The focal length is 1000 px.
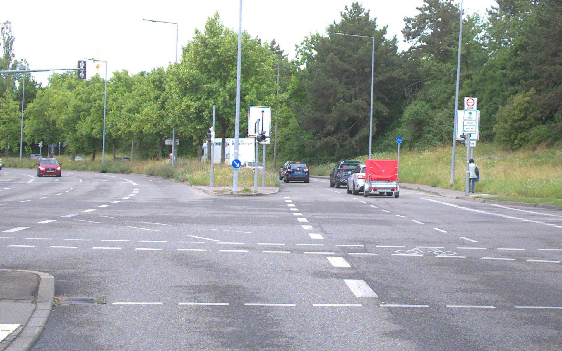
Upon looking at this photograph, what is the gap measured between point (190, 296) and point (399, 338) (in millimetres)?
3140

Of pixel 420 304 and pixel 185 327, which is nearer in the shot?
pixel 185 327

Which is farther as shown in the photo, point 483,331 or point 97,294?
point 97,294

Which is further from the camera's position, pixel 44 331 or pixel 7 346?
pixel 44 331

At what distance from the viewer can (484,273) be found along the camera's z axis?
44.9ft

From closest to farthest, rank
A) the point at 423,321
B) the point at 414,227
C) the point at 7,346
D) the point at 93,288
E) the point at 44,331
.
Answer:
the point at 7,346 → the point at 44,331 → the point at 423,321 → the point at 93,288 → the point at 414,227

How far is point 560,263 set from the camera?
591 inches

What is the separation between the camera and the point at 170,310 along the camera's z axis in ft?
32.6

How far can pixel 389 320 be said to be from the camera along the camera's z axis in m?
9.53

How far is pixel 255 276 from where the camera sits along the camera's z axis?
1277 cm

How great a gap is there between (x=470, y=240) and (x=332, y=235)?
287 centimetres

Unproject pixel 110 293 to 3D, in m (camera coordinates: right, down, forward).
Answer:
(-1.86, 1.34, 11.06)

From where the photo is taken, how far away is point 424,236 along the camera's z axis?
814 inches

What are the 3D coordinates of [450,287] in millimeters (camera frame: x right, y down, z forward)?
(2055, 1369, 11997)

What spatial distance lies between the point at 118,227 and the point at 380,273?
31.8 feet

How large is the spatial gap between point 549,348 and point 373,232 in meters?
13.5

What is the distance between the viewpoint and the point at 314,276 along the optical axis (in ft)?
42.2

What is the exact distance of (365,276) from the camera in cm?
1286

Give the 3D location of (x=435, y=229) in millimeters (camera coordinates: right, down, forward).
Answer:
(3533, 1305, 22740)

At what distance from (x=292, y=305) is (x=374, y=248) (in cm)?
722

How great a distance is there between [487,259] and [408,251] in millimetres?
1631

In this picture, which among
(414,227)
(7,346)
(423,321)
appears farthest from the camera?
(414,227)

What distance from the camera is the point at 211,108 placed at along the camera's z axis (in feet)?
200
